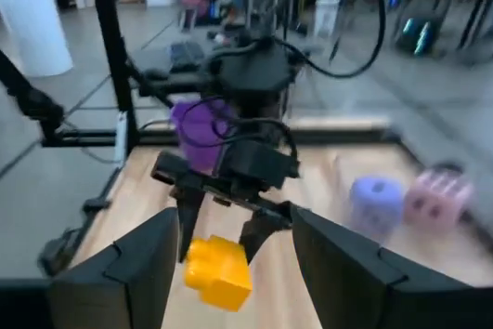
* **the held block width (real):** 6.3cm
